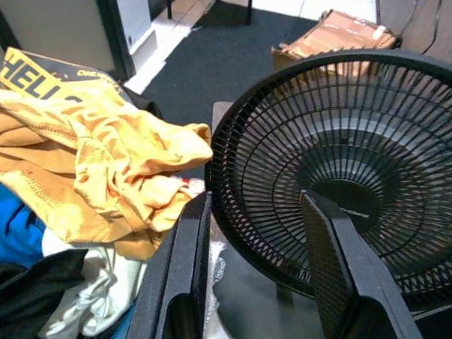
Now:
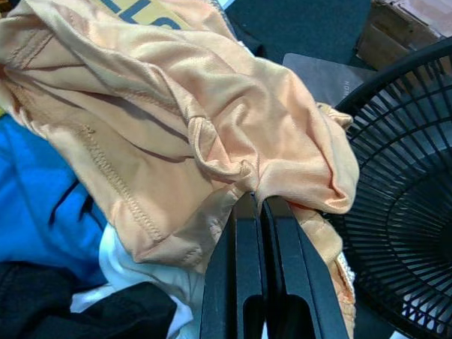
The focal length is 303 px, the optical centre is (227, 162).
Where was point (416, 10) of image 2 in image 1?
[305, 53]
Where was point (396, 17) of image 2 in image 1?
[293, 61]
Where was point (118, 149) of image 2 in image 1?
[48, 180]
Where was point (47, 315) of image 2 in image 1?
[8, 285]
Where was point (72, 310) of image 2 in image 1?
hidden
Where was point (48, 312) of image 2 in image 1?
[9, 284]
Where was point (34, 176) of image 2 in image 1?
out of view
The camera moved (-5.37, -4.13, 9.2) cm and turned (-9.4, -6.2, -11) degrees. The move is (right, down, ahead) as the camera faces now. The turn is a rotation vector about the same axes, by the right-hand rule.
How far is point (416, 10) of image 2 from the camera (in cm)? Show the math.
In image 1: (305, 53)
Lens distortion: small
Corrected for the turn = (305, 53) rotated by (9.4, 6.2, 11) degrees = (375, 10)
Disparity in x = 375 - 416 = -41 px
Pixels from centre = 375 - 227 = 148 px
Depth = (focal length × move right - pixels from centre × move ahead) / disparity = (303 × (-5.37) - 148 × 9.2) / (-41) = (-1627.11 - 1361.6) / (-41) = -2988.71 / (-41) = 72.9 cm
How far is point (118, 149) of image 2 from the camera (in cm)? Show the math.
In image 1: (48, 180)
Lens distortion: small
Corrected for the turn = (48, 180) rotated by (9.4, 6.2, 11) degrees = (92, 101)
Disparity in y = 101 - 149 = -48 px
Pixels from centre = 101 - 162 = -61 px
Depth = (focal length × move down - pixels from centre × move ahead) / disparity = (303 × (-4.13) - (-61) × 9.2) / (-48) = (-1251.39 - (-561.2)) / (-48) = -690.19 / (-48) = 14.4 cm
